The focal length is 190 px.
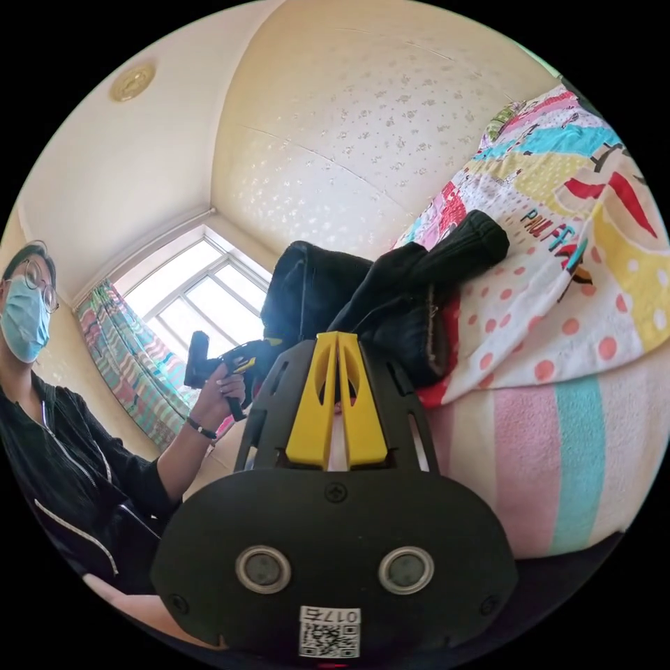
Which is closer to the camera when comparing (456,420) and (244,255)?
(456,420)

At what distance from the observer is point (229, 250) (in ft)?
8.482

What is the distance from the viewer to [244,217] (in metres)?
2.406

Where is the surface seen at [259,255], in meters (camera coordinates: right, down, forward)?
(-1.091, -1.252, 2.562)

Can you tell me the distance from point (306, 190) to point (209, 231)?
180.9 cm

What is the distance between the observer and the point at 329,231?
206.9 cm

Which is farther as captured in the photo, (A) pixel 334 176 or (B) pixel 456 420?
(A) pixel 334 176

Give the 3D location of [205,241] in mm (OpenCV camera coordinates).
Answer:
(-2149, -1680, 2590)

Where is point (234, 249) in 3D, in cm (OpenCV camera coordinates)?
(-147.7, -137.1, 249.7)

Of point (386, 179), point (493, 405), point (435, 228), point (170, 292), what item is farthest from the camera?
point (170, 292)

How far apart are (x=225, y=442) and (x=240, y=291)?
6.513 ft

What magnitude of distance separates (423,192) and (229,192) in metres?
2.658

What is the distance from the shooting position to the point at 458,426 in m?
0.090

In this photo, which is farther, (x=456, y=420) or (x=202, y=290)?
(x=202, y=290)

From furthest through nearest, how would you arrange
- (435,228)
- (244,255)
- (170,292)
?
(244,255) → (170,292) → (435,228)

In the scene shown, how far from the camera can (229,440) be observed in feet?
5.254

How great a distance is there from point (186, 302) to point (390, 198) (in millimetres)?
2668

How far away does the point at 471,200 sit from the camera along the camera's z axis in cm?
35.5

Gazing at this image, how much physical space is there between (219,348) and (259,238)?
1733 millimetres

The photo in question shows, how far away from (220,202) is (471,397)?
147.64 inches

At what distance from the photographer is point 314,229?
214.0cm

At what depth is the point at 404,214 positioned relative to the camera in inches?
61.31

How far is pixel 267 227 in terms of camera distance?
7.857 ft
